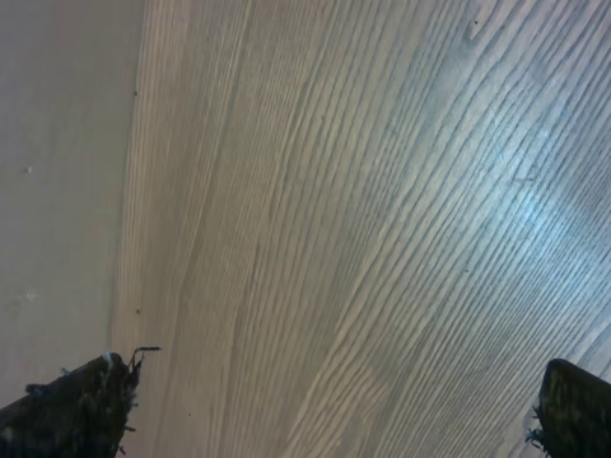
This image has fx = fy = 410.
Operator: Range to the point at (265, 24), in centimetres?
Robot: 38.2
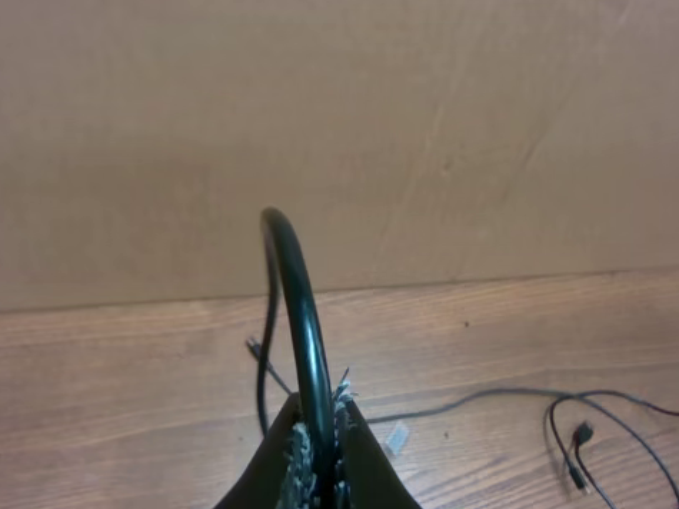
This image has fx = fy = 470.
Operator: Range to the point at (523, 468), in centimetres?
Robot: 57.5
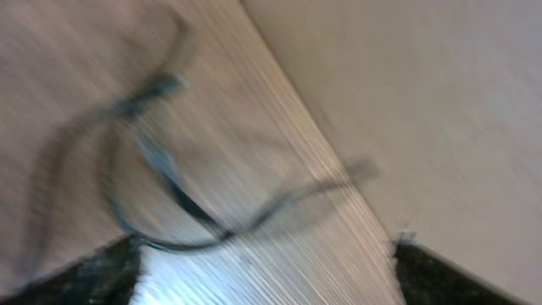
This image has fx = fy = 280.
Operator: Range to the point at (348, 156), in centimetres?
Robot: 31.8
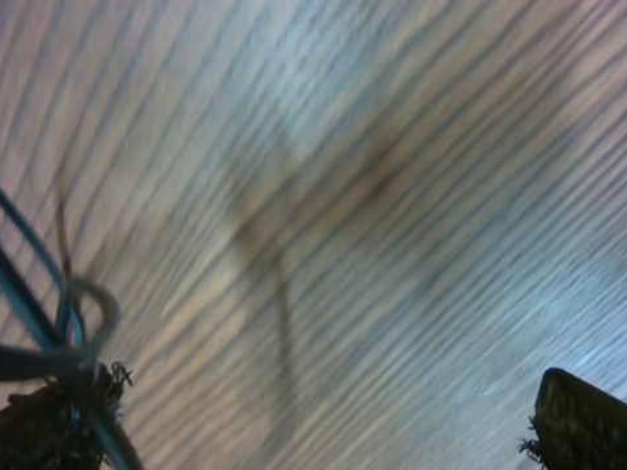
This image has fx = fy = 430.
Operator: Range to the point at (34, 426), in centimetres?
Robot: 7.0
